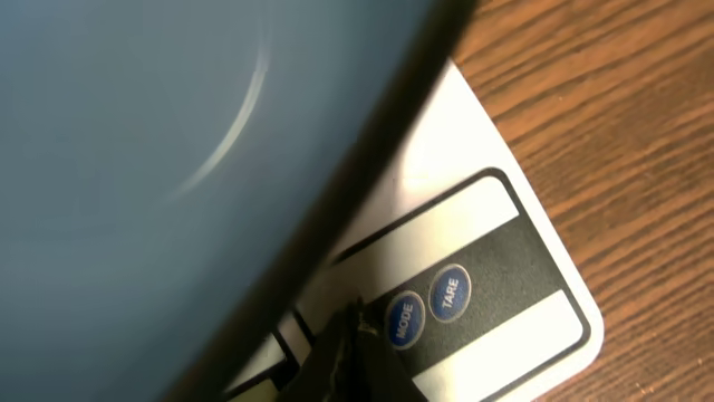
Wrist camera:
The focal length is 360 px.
what is distance of the MODE button seen at (403, 322) to the camera
(in meters) Format: JSON Answer: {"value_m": 0.098}
i need the depth for the scale seen at (457, 141)
(in meters) Format: JSON Answer: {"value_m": 0.100}
Is the surface at (37, 94) more distant from the camera than 0.2 m? Format: JSON Answer: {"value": false}
Is the camera more than 0.07 m away from the surface at (444, 355)? Format: JSON Answer: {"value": true}
